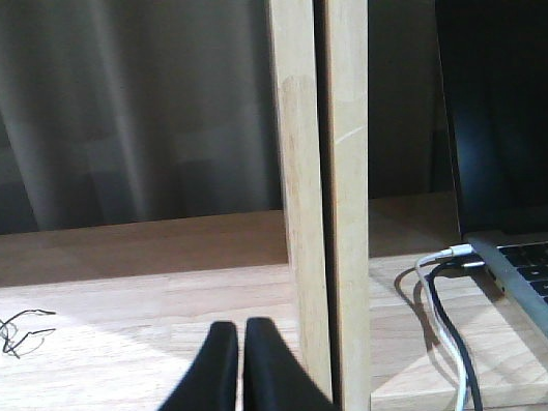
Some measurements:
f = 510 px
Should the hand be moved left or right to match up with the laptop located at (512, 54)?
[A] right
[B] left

A

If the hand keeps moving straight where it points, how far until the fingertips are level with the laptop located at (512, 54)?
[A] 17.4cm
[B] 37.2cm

B

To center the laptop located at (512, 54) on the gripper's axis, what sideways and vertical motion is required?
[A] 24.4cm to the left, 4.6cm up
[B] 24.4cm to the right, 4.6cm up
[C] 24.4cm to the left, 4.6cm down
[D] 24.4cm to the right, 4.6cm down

B

